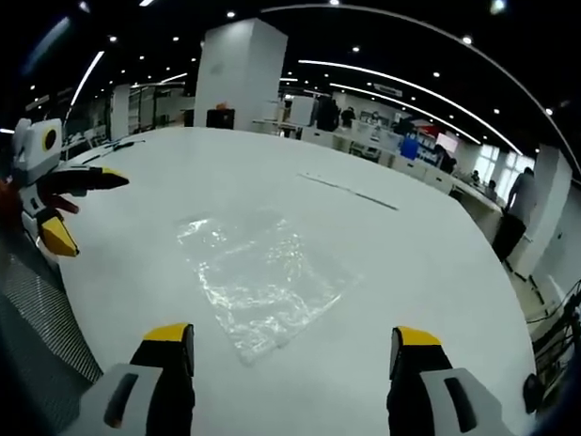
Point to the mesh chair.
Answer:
(37, 311)

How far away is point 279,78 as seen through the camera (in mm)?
2407

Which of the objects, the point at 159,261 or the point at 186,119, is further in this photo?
the point at 186,119

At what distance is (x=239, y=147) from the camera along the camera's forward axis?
75.7 centimetres

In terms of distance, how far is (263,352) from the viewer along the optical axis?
143 millimetres

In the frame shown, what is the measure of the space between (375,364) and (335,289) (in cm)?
10.2

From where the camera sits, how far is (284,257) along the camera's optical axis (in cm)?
25.5

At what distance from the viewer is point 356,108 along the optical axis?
16.158 feet

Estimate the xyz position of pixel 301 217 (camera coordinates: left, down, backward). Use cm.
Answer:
(-1.9, -0.1, -35.1)

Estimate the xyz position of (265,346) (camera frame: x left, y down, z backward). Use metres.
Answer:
(0.022, 0.114, -0.149)

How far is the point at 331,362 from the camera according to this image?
0.14m

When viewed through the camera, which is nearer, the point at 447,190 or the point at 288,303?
the point at 288,303

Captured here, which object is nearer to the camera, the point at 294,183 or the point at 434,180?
the point at 294,183

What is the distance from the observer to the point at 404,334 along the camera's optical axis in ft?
0.25

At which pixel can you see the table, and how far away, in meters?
(413, 245), 0.336 meters

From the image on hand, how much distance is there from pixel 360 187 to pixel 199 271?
499 millimetres

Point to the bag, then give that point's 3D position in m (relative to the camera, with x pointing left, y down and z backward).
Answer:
(262, 270), at (0.033, 0.062, -0.231)

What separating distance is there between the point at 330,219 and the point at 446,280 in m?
0.25

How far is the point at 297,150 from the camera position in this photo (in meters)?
0.86

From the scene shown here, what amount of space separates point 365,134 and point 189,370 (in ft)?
7.77
